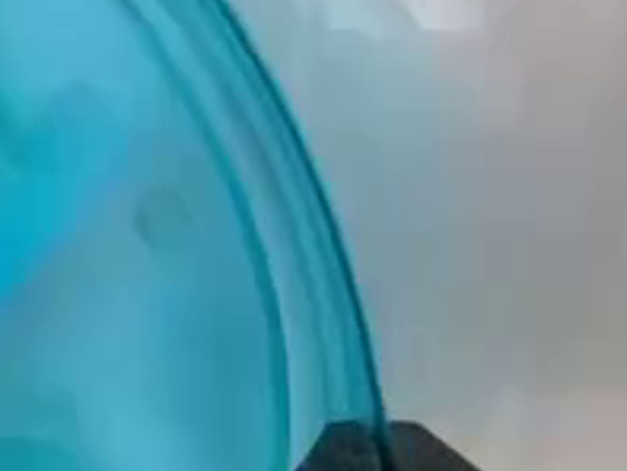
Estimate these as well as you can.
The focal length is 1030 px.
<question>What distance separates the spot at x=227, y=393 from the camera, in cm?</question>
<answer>It's about 15.1 cm away.</answer>
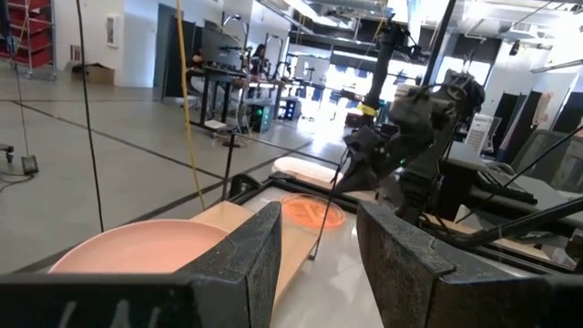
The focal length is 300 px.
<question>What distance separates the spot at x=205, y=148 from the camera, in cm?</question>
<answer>It's about 372.9 cm away.</answer>
